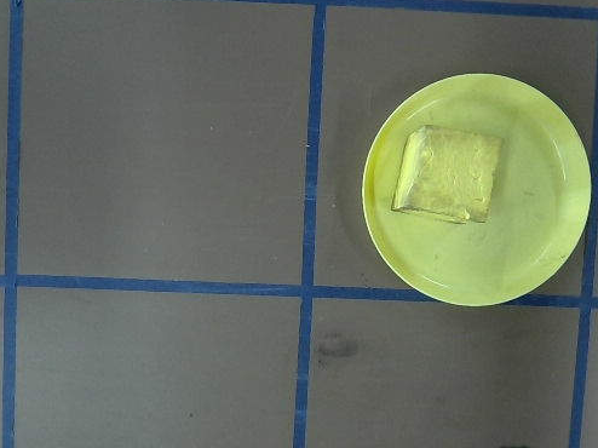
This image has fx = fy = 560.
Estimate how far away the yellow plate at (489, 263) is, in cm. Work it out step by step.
Actual size ~ 18.4 cm
Edge pixels: (394, 271), (558, 107)
Size in pixels = sqrt((558 - 394)**2 + (271 - 107)**2) = 232 px
Depth = focal length * actual size / size in pixels = 560 * 18.4 / 232 = 44.4 cm
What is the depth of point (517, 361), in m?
0.477
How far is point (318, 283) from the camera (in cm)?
46.6
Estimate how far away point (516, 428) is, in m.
0.481
